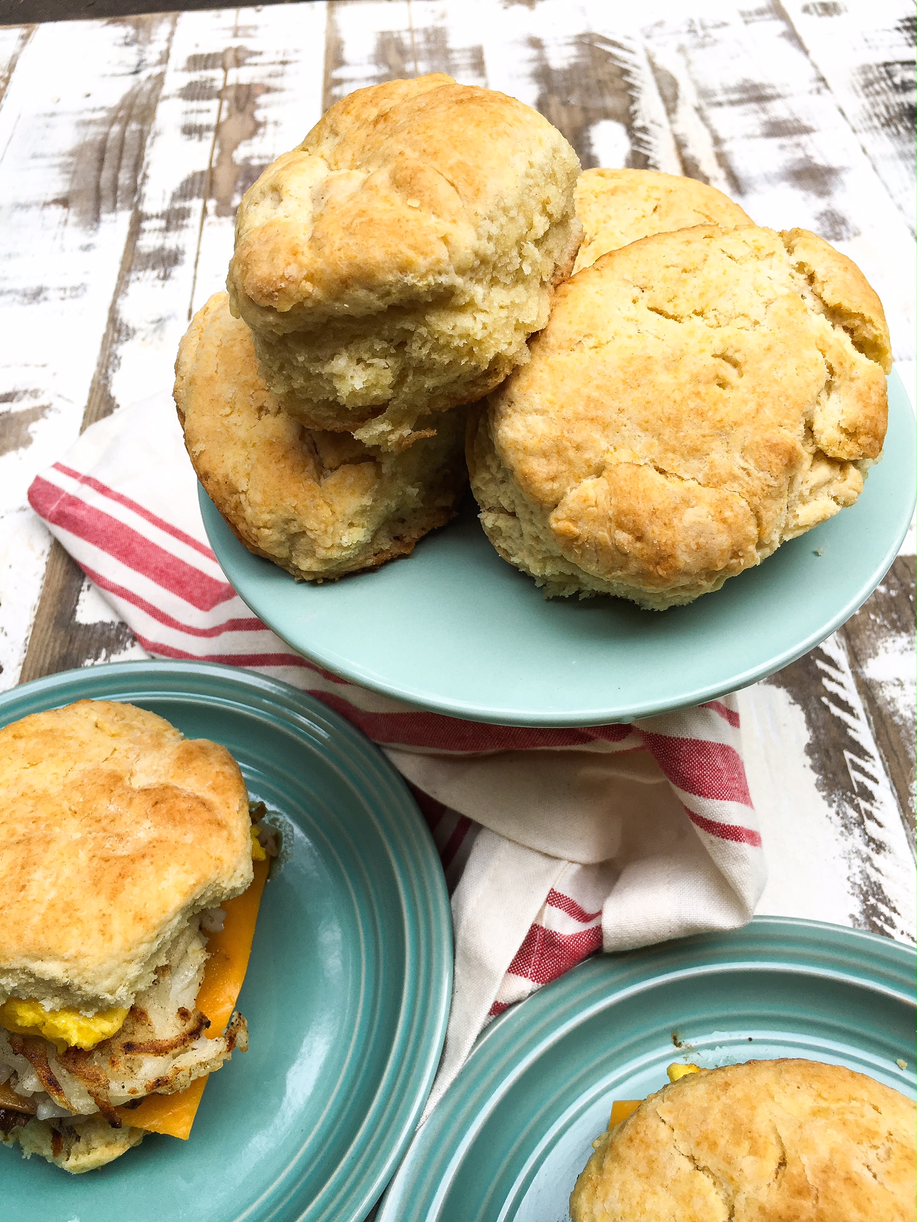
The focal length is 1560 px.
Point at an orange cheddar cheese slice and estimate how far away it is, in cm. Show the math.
Location: (210, 1005)
Endpoints: (159, 1131), (267, 861)
Size in the image = sqrt((267 - 159)^2 + (1131 - 861)^2) = 291 px
True size ≈ 7.5 cm
Depth = focal length * true size / size in the image = 1560 * 7.5 / 291 = 40.2 cm
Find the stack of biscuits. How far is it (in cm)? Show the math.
Location: (552, 348)
Endpoints: (204, 310), (884, 412)
Size in the image = sqrt((884 - 204)^2 + (412 - 310)^2) = 688 px
True size ≈ 15.5 cm
Depth = focal length * true size / size in the image = 1560 * 15.5 / 688 = 35.1 cm
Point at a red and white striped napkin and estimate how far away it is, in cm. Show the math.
Location: (470, 781)
Endpoints: (42, 476), (726, 928)
Size in the image = sqrt((726 - 42)^2 + (928 - 476)^2) = 820 px
True size ≈ 21.9 cm
Depth = focal length * true size / size in the image = 1560 * 21.9 / 820 = 41.7 cm
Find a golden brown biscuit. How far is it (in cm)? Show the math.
Location: (685, 413)
Endpoints: (494, 545), (868, 285)
Size in the image = sqrt((868 - 494)^2 + (545 - 285)^2) = 455 px
True size ≈ 10.3 cm
Depth = focal length * true size / size in the image = 1560 * 10.3 / 455 = 35.3 cm
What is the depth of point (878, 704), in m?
0.476
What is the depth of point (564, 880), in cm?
41.4
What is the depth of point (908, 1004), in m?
0.387
